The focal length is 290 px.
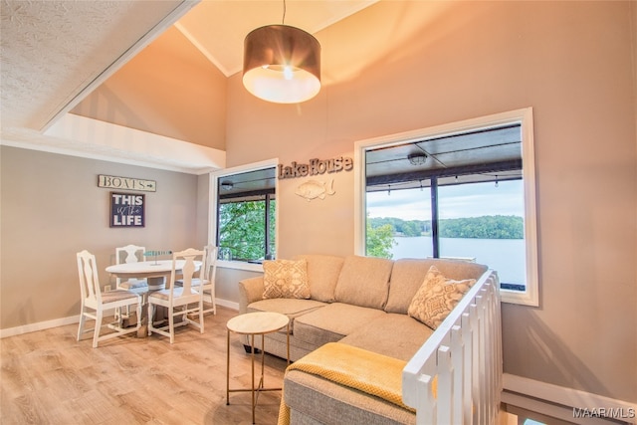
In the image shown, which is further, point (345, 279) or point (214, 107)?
point (214, 107)

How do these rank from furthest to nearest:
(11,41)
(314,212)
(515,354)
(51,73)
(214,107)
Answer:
1. (214,107)
2. (314,212)
3. (515,354)
4. (51,73)
5. (11,41)

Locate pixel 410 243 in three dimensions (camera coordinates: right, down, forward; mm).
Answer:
(1354, 454, 4309)

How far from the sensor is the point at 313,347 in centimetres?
247

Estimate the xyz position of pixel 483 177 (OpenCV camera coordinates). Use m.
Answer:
(2.33, -0.49, 4.14)

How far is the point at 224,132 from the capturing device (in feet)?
16.9

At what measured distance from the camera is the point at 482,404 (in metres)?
1.48

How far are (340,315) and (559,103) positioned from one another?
2527mm

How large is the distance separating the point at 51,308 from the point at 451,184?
5.77m

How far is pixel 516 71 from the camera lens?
2549 mm

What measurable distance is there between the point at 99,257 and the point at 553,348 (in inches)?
214

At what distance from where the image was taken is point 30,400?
222cm

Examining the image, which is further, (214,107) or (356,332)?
(214,107)

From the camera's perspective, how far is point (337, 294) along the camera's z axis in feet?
10.2

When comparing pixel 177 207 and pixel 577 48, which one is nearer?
pixel 577 48

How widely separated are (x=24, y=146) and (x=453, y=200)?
18.6ft

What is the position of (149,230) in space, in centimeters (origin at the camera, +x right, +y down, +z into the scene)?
(-278, 29, 482)

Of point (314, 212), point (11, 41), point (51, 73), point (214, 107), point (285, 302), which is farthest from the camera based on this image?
point (214, 107)

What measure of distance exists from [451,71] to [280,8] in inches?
95.3

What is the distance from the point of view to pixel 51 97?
2461 millimetres

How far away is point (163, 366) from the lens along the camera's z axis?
2.77 metres

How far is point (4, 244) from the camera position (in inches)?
140

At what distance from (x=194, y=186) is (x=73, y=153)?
1.83 metres
